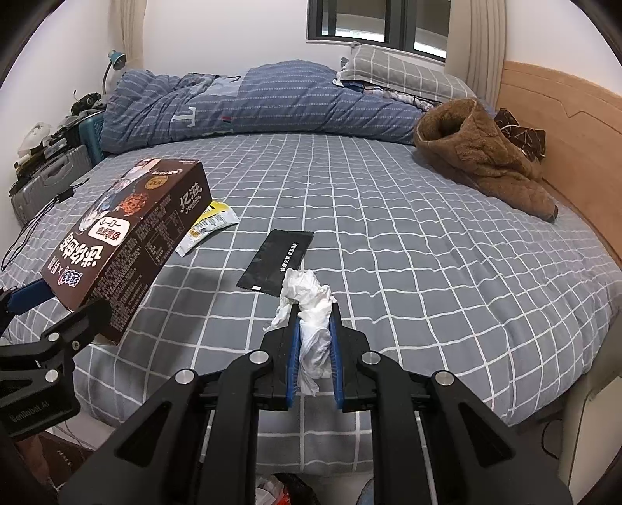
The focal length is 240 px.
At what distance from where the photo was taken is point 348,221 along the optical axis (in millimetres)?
366

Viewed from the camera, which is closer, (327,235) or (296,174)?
(327,235)

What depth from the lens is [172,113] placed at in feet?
2.444

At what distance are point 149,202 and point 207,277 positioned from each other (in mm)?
153

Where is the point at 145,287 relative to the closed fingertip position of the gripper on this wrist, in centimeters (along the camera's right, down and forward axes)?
(-11.7, -1.3, 0.2)

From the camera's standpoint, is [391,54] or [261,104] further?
[391,54]

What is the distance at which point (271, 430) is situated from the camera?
5.93 inches

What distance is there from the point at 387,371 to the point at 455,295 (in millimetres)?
246

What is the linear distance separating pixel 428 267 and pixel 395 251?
2.00 inches

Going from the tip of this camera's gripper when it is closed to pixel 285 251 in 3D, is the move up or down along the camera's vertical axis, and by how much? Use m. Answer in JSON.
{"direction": "up", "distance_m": 0.038}

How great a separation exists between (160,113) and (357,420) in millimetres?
1163

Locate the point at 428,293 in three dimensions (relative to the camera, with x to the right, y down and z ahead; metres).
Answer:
(0.135, 0.048, 0.264)

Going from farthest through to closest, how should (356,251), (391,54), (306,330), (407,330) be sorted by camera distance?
1. (391,54)
2. (356,251)
3. (407,330)
4. (306,330)

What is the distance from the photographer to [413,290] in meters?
0.268

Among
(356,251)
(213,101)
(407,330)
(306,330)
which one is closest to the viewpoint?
(306,330)

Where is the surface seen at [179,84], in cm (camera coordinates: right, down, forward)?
(-66.3, -81.4, 80.0)

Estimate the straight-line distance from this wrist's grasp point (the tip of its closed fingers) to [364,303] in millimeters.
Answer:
131

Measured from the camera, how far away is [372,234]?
0.347 m

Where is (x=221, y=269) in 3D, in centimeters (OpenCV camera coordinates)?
(-11.7, 2.0, 28.0)

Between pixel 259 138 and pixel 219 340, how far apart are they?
78.4 centimetres

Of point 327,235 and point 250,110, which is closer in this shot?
point 327,235

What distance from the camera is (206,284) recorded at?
10.21 inches

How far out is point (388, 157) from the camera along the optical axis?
66.9 centimetres

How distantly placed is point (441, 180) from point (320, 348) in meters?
0.608

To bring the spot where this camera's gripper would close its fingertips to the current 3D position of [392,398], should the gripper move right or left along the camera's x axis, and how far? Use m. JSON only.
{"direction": "right", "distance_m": 0.019}

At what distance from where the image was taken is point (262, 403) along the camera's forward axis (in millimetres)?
59

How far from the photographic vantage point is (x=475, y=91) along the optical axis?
0.888 meters
